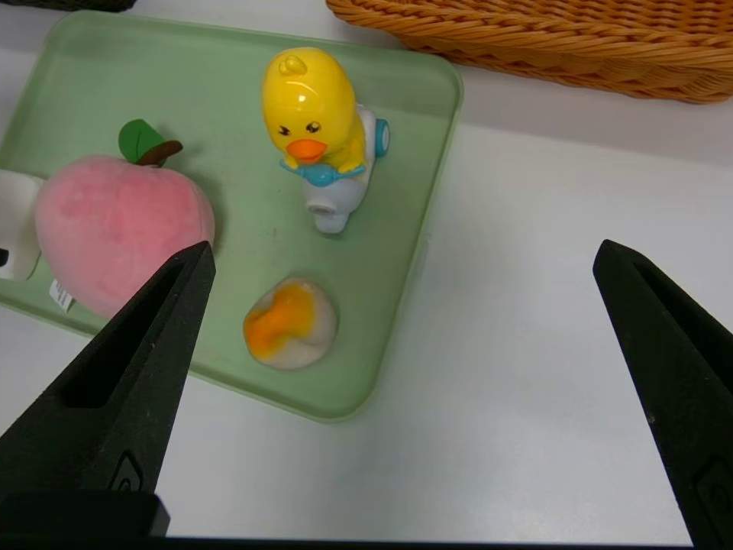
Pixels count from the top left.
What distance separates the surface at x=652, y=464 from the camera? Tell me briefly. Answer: Estimated at 11.3 inches.
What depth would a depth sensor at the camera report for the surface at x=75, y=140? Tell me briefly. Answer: Somewhere near 16.9 inches.
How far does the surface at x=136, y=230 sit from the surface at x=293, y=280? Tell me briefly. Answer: 4.0 inches
